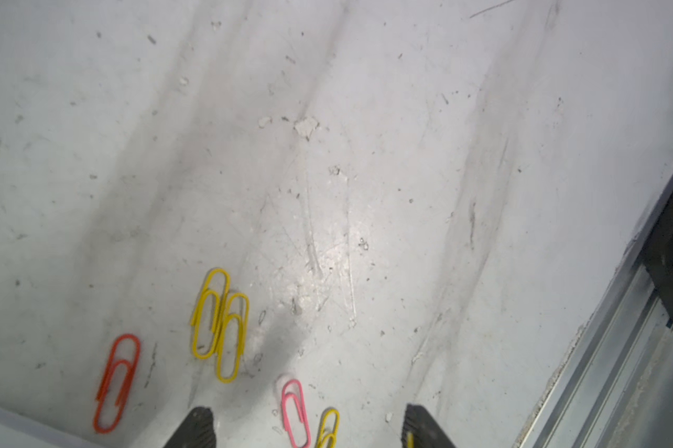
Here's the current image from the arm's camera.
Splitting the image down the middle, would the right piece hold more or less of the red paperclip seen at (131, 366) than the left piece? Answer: less
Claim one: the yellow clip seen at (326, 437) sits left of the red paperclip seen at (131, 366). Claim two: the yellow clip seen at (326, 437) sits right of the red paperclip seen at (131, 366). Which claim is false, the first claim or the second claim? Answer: the first claim
